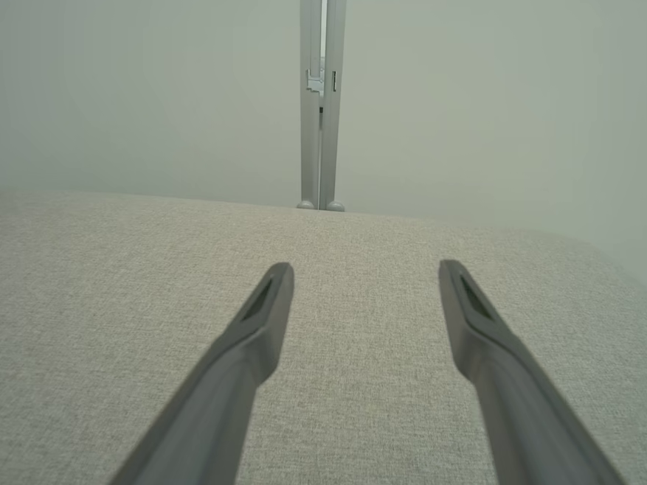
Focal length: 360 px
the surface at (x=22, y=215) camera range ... 42.1cm
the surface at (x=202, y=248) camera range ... 36.6cm
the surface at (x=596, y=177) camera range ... 71.4cm
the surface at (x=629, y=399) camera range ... 22.8cm
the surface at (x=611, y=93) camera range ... 63.5cm
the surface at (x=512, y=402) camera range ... 6.4cm
